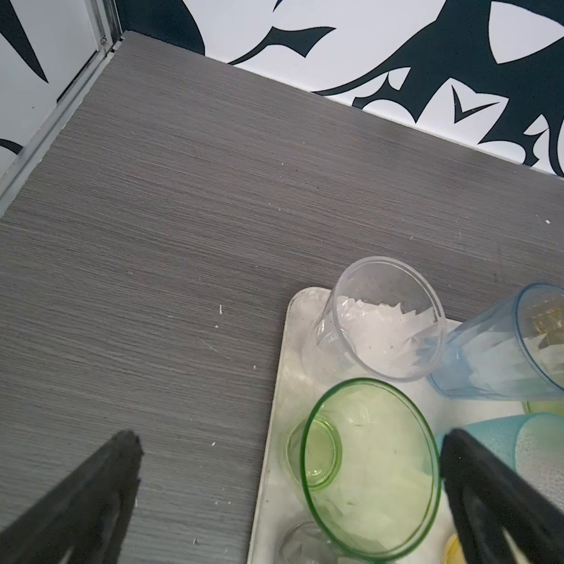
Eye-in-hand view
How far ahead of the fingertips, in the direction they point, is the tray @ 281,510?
Around 3.6 in.
